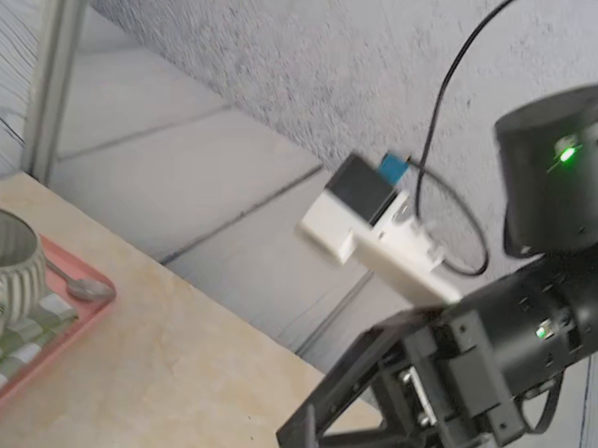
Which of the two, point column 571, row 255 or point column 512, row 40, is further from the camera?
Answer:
point column 512, row 40
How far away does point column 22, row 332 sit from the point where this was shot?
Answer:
494 mm
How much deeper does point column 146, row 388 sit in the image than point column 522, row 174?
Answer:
284 mm
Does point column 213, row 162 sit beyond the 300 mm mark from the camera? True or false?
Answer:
true
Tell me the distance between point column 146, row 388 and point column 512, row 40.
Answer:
481 mm
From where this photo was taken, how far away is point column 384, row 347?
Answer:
237 mm
